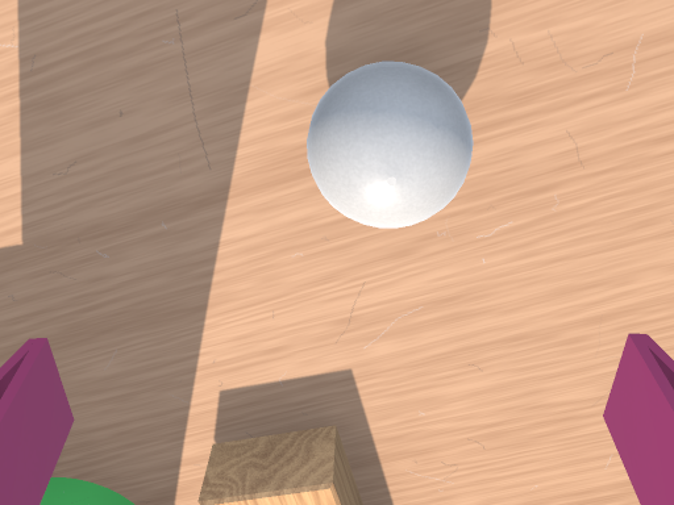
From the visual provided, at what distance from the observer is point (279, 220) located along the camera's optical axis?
196 millimetres

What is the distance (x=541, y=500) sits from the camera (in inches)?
10.01

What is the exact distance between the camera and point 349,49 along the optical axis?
6.66 inches

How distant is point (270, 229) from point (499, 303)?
0.246ft

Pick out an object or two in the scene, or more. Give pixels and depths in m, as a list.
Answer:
- ball [390,145]: 0.142 m

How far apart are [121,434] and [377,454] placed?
9.4 centimetres

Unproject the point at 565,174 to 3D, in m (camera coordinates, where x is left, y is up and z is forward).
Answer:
(-0.063, 0.022, 0.185)

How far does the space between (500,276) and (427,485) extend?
0.10m

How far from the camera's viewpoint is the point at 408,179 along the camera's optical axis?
144mm

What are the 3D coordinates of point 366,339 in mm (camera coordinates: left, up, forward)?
(-10, -29, 217)

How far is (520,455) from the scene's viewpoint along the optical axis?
242mm

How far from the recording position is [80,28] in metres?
0.17

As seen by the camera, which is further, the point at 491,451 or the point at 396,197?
the point at 491,451

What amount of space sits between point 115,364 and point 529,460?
0.15 metres

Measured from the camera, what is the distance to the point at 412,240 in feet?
0.65

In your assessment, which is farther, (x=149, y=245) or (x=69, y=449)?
(x=69, y=449)

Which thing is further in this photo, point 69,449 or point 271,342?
point 69,449

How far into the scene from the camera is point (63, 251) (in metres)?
0.20
